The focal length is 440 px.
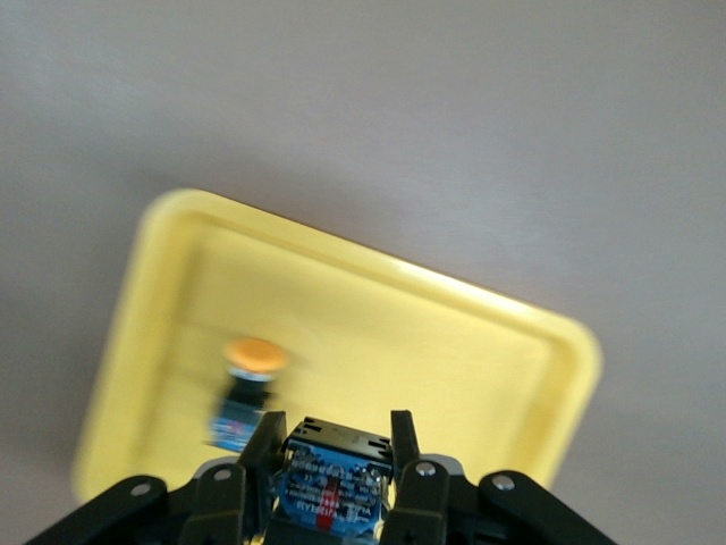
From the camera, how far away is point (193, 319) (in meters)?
0.334

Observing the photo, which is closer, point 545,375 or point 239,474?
point 239,474

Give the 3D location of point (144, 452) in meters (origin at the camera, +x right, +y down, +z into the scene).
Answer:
(-0.178, 0.143, 0.351)

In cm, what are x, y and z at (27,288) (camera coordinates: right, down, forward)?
(-25.7, 1.1, 33.0)

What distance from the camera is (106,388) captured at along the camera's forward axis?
0.319m

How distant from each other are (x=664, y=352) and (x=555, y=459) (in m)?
0.118

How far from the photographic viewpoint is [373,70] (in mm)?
306

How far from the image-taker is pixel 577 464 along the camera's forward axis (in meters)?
0.348

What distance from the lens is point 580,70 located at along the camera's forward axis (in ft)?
1.001

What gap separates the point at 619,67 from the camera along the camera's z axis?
11.99 inches

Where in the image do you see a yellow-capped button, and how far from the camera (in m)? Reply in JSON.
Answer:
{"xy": [258, 357], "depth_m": 0.312}

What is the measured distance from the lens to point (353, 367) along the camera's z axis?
338 millimetres

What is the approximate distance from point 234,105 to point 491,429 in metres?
0.311

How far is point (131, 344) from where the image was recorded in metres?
0.315

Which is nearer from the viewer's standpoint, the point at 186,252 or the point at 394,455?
the point at 394,455

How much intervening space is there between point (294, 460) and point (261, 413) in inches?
7.71

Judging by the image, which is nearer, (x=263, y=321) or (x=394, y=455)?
(x=394, y=455)

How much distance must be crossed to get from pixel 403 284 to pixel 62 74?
284 millimetres
